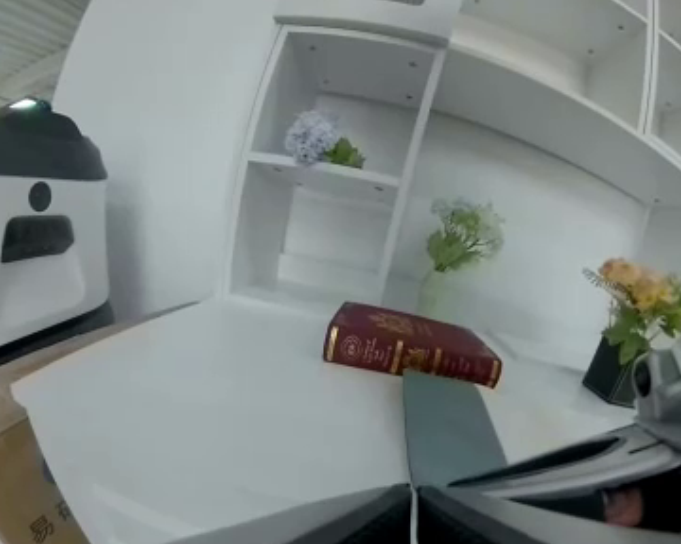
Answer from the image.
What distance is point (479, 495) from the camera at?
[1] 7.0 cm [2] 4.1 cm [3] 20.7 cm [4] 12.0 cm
[1]
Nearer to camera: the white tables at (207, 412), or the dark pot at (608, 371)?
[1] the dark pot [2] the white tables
[2]
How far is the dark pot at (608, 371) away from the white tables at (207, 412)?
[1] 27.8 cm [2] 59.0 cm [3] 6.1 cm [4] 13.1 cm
[2]
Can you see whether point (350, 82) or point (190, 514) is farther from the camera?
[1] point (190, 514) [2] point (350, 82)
[2]
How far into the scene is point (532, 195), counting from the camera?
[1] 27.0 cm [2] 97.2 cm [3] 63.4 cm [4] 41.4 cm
[3]
